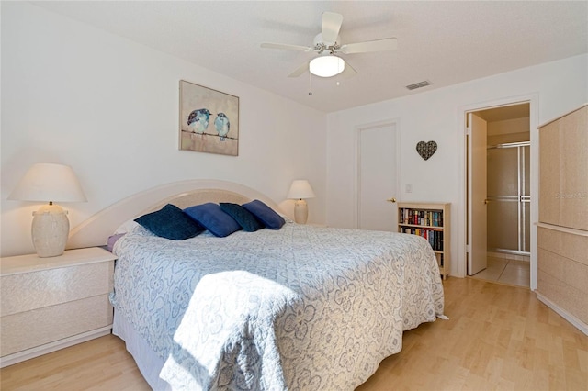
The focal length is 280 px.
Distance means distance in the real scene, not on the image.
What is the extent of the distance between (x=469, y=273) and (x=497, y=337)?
1.77 meters

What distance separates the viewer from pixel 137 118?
8.42ft

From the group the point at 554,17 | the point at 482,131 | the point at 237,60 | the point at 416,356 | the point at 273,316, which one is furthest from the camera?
the point at 482,131

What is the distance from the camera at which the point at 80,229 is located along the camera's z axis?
2207mm

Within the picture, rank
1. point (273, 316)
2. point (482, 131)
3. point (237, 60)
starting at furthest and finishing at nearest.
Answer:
point (482, 131), point (237, 60), point (273, 316)

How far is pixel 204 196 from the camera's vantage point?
2.95 meters

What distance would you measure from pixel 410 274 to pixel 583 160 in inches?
66.4

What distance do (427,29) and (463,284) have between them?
2.73 m

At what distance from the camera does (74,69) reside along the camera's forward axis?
87.1 inches

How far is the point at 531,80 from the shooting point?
302 centimetres

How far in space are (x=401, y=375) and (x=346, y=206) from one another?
319 cm

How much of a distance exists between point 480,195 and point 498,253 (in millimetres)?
1646

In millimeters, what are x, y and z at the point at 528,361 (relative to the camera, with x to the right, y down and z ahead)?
(1448, 1023, 1716)

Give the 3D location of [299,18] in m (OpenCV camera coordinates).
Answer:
(0.04, -1.35, 2.13)

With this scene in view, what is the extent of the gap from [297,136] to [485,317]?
314 centimetres

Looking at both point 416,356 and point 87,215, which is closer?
point 416,356

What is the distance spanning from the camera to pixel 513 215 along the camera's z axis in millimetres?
4617

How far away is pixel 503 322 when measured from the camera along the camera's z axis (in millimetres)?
2238

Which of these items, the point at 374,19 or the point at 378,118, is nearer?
the point at 374,19

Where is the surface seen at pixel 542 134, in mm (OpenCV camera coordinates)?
(2450, -602, 2742)

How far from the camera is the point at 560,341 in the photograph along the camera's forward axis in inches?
76.5

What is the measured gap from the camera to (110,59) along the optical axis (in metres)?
2.39

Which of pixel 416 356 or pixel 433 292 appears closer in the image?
pixel 416 356
